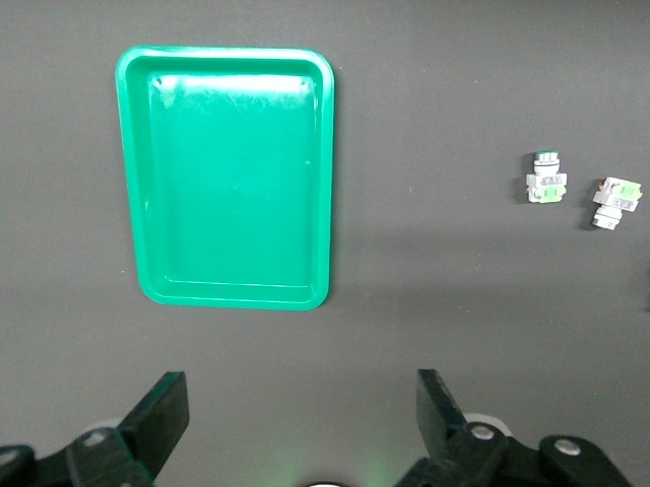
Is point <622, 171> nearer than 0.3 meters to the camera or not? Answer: no
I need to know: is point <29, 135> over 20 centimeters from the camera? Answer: yes
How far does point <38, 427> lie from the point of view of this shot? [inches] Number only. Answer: 26.0
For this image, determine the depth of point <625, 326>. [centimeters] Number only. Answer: 55.8
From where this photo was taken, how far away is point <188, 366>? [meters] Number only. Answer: 0.612
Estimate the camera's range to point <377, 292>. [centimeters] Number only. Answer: 56.2
